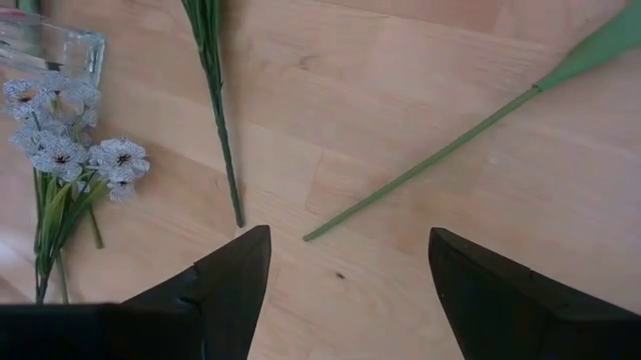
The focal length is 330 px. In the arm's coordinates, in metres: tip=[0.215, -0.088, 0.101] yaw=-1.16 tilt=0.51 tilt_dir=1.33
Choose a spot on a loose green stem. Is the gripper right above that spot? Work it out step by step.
Loose green stem: at (420, 168)
Going straight down, the gripper lands at: (409, 201)
Gap right in the image: about 0.007 m
Gap up in the image: about 0.021 m
Image right, in the arm's axes = (cos(yaw), sin(yaw)) = (cos(-1.16), sin(-1.16)) = (0.399, -0.917)
Image up, in the arm's axes = (-sin(yaw), cos(yaw)) = (0.917, 0.399)
Move = gap right * image right + gap up * image up = 0.007 * (0.399, -0.917) + 0.021 * (0.917, 0.399) = (0.022, 0.002) m
Goal = tip + move = (0.215, -0.088) + (0.022, 0.002) = (0.237, -0.086) m
Length of the move = sqrt(0.022^2 + 0.002^2) = 0.022 m
Lined up (within 0.02 m)? 0.022 >= 0.02, so no
